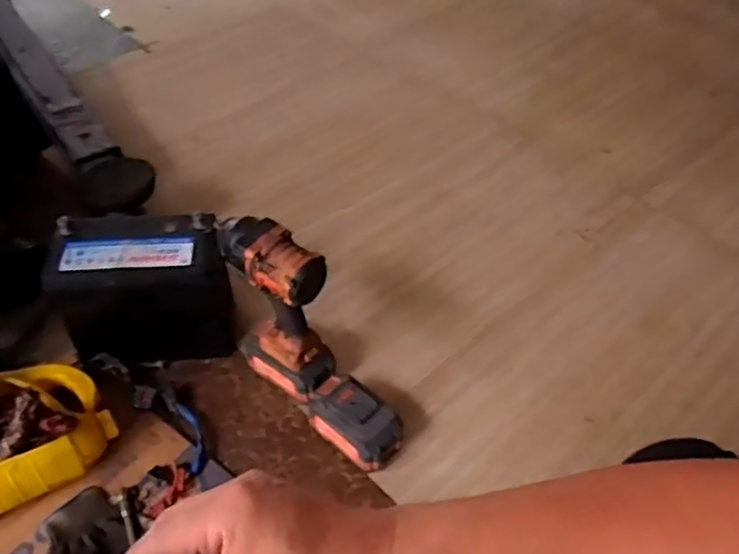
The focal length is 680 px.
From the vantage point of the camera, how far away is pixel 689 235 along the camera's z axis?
1.258m

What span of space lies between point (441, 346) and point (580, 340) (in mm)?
228

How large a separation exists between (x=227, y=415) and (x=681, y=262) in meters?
0.824

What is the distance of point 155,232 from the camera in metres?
1.000

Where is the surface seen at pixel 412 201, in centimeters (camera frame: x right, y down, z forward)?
(8.7, -15.3, 137.0)

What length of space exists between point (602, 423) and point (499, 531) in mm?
757

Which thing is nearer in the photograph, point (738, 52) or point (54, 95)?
point (54, 95)

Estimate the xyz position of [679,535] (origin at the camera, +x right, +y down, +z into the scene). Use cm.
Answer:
(14.7, 12.3, 32.1)

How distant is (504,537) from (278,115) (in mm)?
1433

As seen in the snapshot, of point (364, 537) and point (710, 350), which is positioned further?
point (710, 350)

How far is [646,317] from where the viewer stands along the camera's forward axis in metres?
1.126

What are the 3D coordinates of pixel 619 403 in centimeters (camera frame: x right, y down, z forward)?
(38.4, 19.4, 103.7)

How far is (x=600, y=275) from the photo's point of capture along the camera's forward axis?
1.182 metres

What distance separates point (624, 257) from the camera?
3.954 feet

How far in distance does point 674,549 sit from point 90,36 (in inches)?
72.43

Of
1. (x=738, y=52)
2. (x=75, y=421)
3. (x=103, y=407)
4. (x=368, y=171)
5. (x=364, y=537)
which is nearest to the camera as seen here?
(x=364, y=537)

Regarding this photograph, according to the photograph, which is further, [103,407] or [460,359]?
[460,359]

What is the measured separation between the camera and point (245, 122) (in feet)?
5.299

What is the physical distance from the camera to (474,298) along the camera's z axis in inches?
45.55

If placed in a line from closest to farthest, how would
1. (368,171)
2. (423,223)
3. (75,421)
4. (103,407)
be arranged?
(75,421) → (103,407) → (423,223) → (368,171)

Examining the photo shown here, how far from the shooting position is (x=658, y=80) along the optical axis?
172.8 centimetres

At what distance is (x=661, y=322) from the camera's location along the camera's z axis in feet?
3.677

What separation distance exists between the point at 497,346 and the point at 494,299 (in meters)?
0.094
